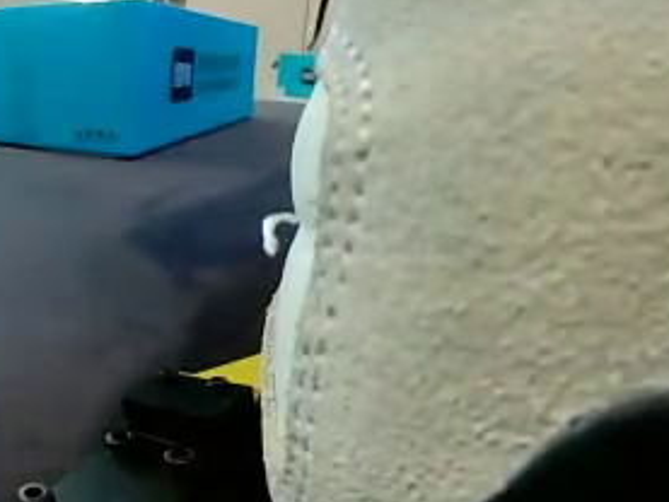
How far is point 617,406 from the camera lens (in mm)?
40

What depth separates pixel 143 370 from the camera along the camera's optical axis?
158 millimetres

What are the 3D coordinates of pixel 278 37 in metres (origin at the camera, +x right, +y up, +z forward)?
(-0.323, 1.029, 2.397)

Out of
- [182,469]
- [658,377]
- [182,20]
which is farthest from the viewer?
[182,20]

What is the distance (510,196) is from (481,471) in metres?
0.027

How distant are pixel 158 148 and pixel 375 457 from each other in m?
0.493

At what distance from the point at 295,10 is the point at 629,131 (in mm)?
2563

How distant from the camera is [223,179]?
39.6 centimetres

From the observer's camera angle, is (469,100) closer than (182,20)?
Yes

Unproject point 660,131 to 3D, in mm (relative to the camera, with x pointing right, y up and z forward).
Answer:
(28, 10, 37)

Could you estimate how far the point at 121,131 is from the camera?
435 mm

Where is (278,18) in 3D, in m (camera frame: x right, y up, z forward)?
(-0.331, 1.121, 2.365)

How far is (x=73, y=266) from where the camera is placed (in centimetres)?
22.6

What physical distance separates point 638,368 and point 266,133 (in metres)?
0.621

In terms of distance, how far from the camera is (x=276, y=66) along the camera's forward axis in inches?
69.84

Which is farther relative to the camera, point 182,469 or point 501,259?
point 182,469

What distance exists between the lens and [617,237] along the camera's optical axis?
39 millimetres

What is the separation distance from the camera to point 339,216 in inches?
1.99

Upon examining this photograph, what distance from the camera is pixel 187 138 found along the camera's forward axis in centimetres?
55.4

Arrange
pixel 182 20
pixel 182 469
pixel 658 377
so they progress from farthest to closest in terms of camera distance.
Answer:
pixel 182 20 → pixel 182 469 → pixel 658 377

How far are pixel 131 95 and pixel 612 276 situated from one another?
465 millimetres
